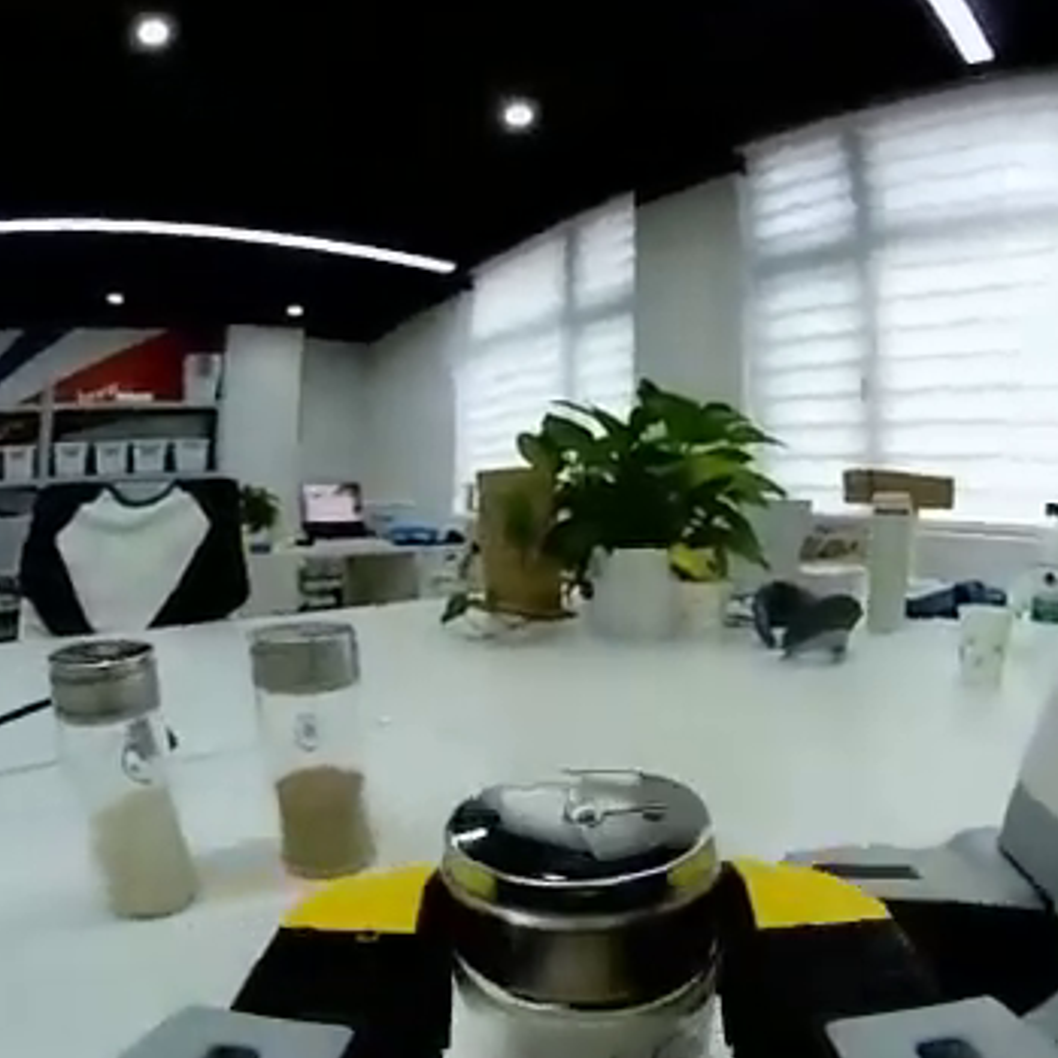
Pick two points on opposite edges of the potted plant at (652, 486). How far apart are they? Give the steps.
Physical size ≈ 32.1 cm
Opposite edges: (564, 562), (740, 413)
Size in pixels = √((740 − 564)² + (562 − 413)²) = 231 px
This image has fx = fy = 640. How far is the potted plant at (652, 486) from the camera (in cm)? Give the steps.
Depth = focal length × physical size / size in pixels = 640 × 32.1 / 231 = 88.9 cm
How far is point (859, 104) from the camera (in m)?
1.934
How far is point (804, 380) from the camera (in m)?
2.391
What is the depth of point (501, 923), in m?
0.081
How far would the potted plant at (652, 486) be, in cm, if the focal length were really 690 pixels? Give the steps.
Depth = focal length × physical size / size in pixels = 690 × 32.1 / 231 = 95.9 cm
